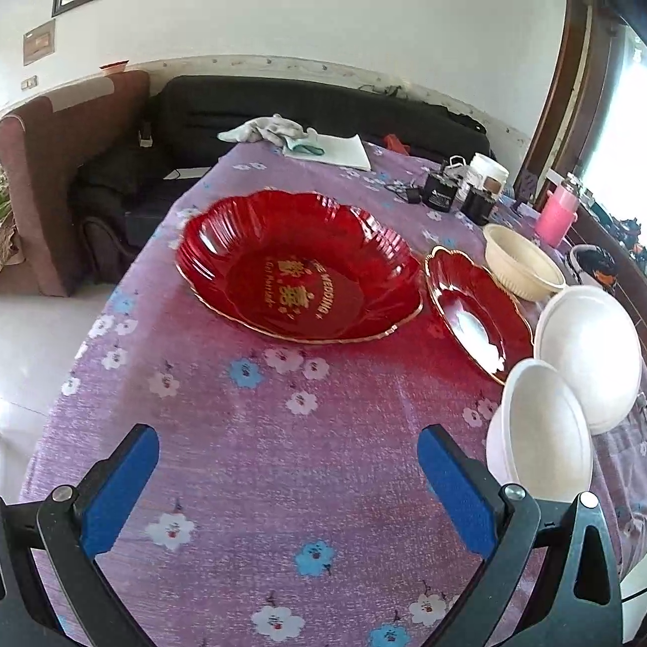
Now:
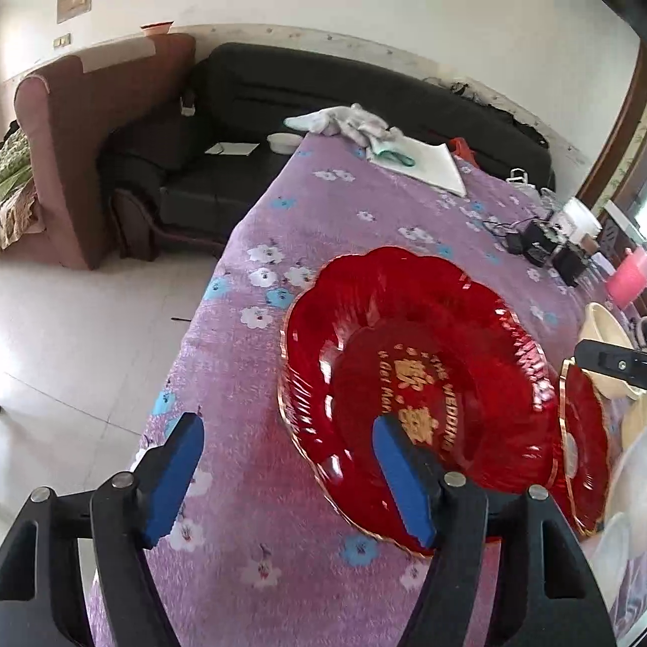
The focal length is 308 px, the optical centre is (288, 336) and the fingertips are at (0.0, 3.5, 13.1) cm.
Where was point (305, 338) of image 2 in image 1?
[202, 241]
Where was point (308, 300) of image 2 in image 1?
[202, 220]
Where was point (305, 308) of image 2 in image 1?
[200, 224]
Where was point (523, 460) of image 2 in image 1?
[386, 311]
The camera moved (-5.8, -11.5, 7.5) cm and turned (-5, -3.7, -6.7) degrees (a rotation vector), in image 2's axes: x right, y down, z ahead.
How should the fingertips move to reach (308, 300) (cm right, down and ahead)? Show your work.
Match in image 1: (202, 220)
Lens distortion: too large to triangulate
Depth ≈ 17.5 cm
Right of the camera = (x - centre x) × depth / focal length = (308 - 288) × 17.5 / 308 = 1.1 cm
Down from the camera = (y - centre y) × depth / focal length = (300 - 336) × 17.5 / 308 = -2.0 cm
Offset = (right, down, depth) - fingertips = (1.1, -2.0, 17.5) - (0.0, 3.5, 13.1) = (1.1, -5.5, 4.4) cm
Between the fingers? no
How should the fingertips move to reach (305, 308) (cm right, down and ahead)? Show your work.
Match in image 1: (200, 224)
Lens distortion: too large to triangulate
Depth ≈ 17.2 cm
Right of the camera = (x - centre x) × depth / focal length = (305 - 288) × 17.2 / 308 = 0.9 cm
Down from the camera = (y - centre y) × depth / focal length = (308 - 336) × 17.2 / 308 = -1.6 cm
Offset = (right, down, depth) - fingertips = (0.9, -1.6, 17.2) - (0.0, 3.5, 13.1) = (0.9, -5.1, 4.1) cm
Between the fingers? no
